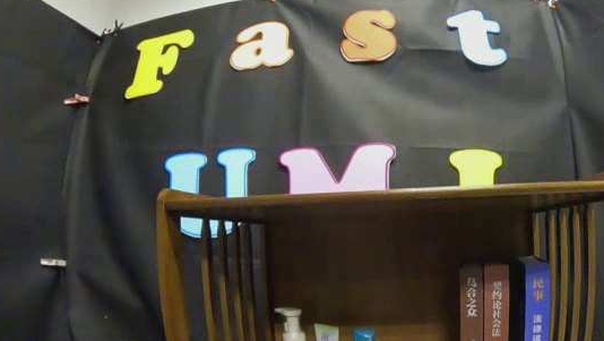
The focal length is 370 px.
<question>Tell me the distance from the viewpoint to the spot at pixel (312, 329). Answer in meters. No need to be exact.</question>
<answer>0.67 m</answer>
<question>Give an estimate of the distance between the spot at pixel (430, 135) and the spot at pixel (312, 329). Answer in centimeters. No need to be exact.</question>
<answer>79 cm</answer>
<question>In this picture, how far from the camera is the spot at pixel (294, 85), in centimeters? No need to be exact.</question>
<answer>131 cm</answer>
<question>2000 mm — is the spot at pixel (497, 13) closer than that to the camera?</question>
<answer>yes</answer>
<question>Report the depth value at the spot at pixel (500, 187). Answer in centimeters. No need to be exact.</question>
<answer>33 cm</answer>
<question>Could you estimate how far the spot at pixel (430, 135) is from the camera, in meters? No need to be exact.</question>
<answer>1.14 m</answer>
